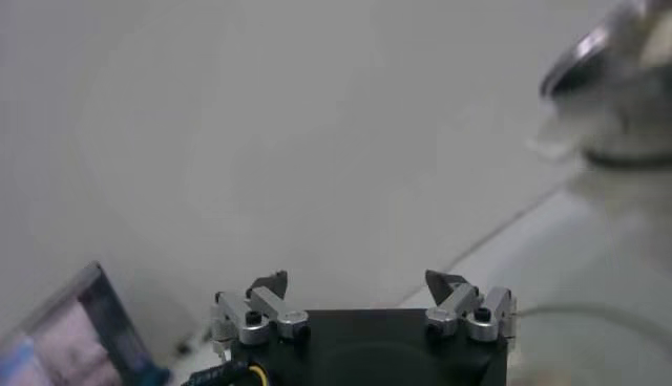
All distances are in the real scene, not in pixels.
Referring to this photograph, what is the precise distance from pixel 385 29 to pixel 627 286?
50.5 cm

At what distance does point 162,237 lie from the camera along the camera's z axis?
0.73 m

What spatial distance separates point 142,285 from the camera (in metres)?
0.76

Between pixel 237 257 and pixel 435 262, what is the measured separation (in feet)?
1.32

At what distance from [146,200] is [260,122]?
0.993 ft

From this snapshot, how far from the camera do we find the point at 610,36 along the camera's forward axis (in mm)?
363

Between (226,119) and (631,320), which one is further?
(226,119)

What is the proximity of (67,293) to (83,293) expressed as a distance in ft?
0.14

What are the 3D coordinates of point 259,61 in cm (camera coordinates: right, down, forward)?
(-14.7, -25.0, 63.7)

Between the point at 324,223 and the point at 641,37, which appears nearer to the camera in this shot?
the point at 641,37

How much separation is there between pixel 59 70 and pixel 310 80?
0.52 meters

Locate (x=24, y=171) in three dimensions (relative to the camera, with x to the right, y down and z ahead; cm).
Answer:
(-68.4, -5.4, 74.2)

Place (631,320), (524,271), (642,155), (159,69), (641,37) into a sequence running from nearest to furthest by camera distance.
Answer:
(642,155)
(631,320)
(641,37)
(524,271)
(159,69)

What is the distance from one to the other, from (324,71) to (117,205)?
52.1 cm

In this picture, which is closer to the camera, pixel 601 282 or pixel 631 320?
pixel 631 320

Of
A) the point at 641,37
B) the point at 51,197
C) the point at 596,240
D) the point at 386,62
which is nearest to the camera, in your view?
the point at 641,37

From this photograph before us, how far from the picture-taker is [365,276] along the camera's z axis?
2.272 ft

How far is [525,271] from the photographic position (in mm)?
495

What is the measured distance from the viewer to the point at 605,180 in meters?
0.28

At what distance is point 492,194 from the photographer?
0.63m

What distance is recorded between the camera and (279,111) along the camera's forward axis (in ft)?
2.13

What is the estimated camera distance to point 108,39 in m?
0.66

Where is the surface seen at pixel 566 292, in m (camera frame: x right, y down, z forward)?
(0.272, 0.114, 0.408)
